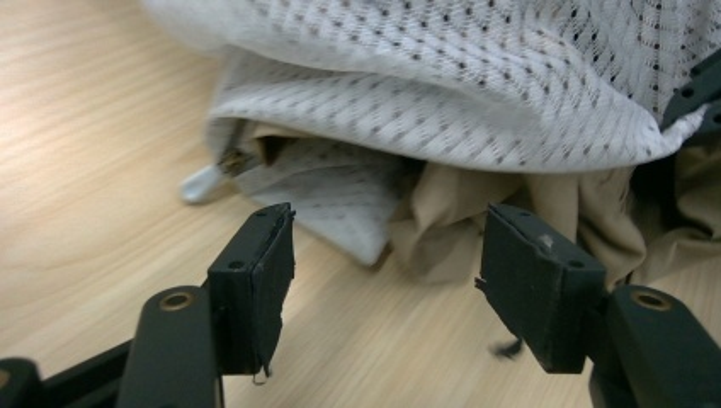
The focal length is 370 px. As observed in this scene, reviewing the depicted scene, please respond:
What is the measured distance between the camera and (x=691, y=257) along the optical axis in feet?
0.568

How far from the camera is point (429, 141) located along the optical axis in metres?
0.124

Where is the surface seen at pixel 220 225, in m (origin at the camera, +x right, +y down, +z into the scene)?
(-0.058, 0.009, 0.153)

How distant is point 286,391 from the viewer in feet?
0.407

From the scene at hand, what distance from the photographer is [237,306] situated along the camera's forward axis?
66 millimetres

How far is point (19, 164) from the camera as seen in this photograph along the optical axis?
0.493 ft

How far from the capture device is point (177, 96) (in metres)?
0.187

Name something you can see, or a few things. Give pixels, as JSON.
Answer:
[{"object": "mesh bag", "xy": [476, 92]}, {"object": "beige garment", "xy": [527, 204]}]

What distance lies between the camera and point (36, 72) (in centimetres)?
17.7

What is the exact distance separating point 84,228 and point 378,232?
0.380 feet

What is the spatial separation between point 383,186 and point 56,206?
13.3 centimetres

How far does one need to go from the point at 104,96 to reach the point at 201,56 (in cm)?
5.5

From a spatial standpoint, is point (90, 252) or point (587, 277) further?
point (90, 252)

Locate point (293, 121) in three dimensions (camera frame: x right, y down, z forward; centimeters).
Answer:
(-2.3, -2.9, 12.8)

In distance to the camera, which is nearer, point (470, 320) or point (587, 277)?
point (587, 277)

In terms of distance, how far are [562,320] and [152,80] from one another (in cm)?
20.8

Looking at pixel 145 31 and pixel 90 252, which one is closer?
pixel 90 252

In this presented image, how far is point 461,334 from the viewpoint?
148 millimetres
